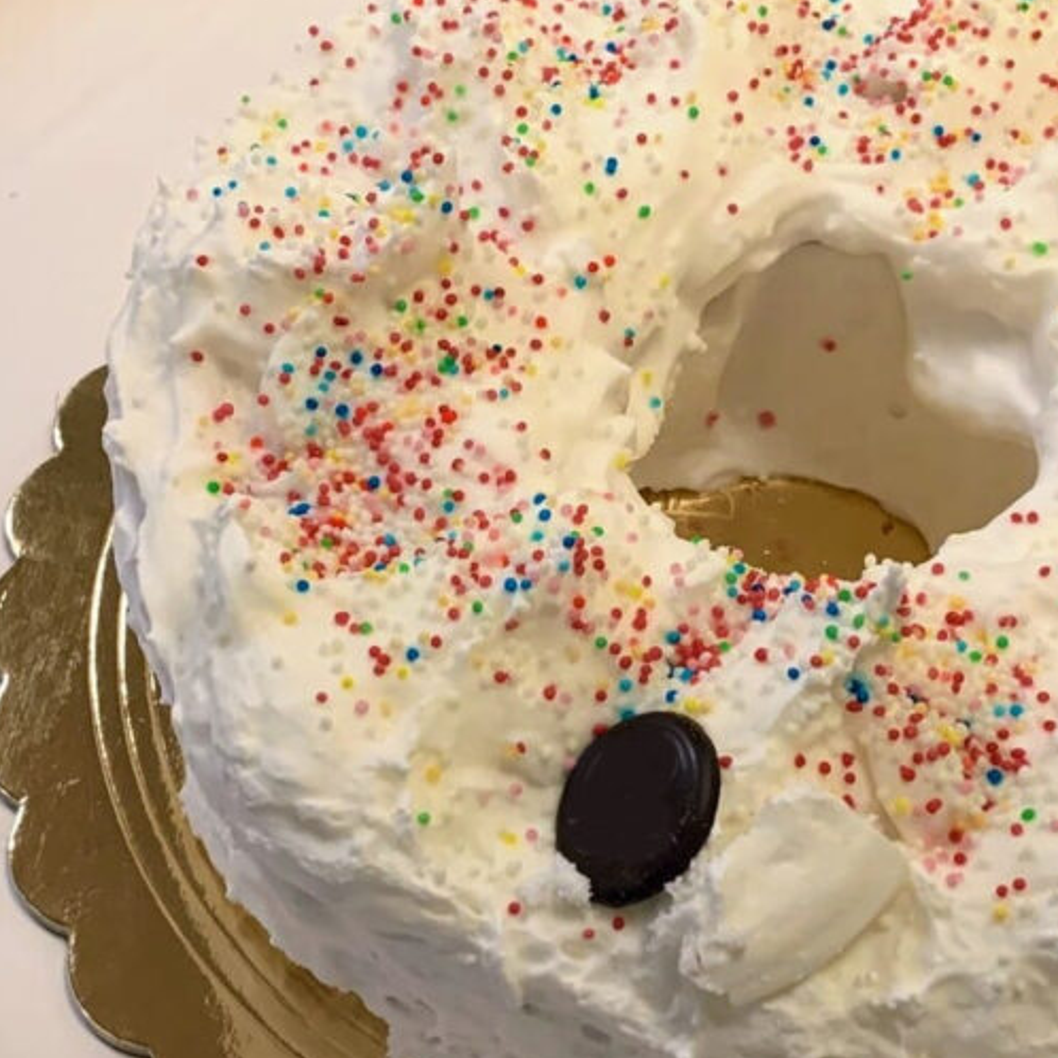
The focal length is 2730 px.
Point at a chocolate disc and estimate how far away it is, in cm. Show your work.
Pixel: (638, 806)
Endpoints: (593, 899), (683, 714)
Size in the image = √((683 − 593)² + (899 − 714)²) = 206 px
True size ≈ 3.3 cm
Distance from the camera = focal length × true size ÷ size in the image = 2730 × 3.3 ÷ 206 = 43.7 cm
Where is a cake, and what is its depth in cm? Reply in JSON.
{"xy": [738, 725], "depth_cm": 45.1}
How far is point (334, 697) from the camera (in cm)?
44.6
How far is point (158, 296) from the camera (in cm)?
49.0
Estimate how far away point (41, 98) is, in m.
0.655
